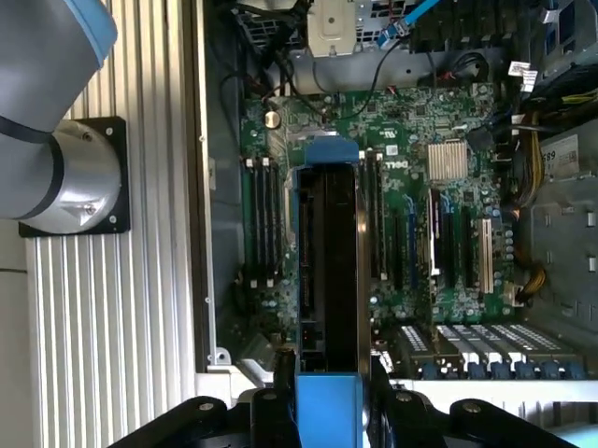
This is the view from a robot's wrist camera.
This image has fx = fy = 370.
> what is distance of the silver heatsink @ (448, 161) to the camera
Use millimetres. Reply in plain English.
From the lens, the silver heatsink @ (448, 161) is about 433 millimetres away.
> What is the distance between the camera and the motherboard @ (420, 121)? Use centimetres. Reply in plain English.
The distance from the camera to the motherboard @ (420, 121) is 44.4 centimetres.
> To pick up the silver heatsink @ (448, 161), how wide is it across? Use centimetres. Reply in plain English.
The silver heatsink @ (448, 161) measures 4.5 centimetres across.
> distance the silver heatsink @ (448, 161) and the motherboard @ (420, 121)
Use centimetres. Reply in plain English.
distance from the silver heatsink @ (448, 161) to the motherboard @ (420, 121) is roughly 5.8 centimetres
